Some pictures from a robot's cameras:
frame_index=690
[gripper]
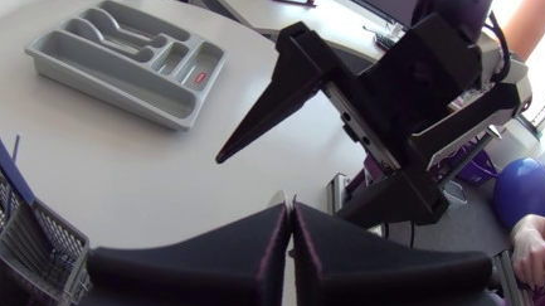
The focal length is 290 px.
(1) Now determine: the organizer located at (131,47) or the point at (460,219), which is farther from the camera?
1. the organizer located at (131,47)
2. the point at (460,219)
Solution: 2. the point at (460,219)
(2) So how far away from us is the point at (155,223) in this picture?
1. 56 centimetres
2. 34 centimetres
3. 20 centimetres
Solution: 2. 34 centimetres
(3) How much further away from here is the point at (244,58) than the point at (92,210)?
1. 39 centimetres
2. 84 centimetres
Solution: 1. 39 centimetres
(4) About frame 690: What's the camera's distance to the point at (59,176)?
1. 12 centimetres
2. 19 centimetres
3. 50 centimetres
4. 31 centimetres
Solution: 4. 31 centimetres
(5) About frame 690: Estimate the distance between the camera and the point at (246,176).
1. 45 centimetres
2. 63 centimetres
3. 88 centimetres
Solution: 1. 45 centimetres
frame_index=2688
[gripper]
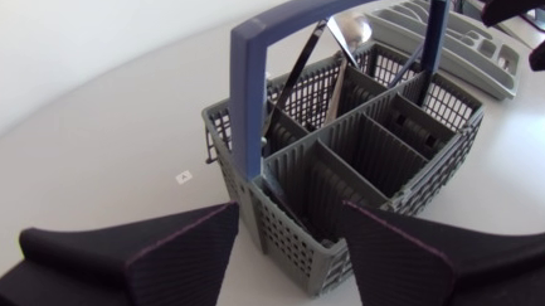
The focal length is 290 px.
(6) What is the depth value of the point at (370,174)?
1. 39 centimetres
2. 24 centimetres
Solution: 2. 24 centimetres
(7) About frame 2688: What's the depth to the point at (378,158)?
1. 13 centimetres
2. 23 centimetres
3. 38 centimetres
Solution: 2. 23 centimetres
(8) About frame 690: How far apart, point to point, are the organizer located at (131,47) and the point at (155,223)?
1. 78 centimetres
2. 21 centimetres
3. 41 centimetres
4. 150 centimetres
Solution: 3. 41 centimetres
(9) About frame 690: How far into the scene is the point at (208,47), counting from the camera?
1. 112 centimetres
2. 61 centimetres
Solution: 2. 61 centimetres
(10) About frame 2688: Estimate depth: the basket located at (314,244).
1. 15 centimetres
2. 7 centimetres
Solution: 1. 15 centimetres
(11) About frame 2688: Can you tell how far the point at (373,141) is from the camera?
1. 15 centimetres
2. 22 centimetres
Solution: 2. 22 centimetres
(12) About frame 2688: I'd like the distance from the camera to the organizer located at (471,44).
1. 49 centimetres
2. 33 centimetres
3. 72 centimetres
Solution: 1. 49 centimetres
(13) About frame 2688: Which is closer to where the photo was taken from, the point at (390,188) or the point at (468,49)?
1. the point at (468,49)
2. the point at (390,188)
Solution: 2. the point at (390,188)
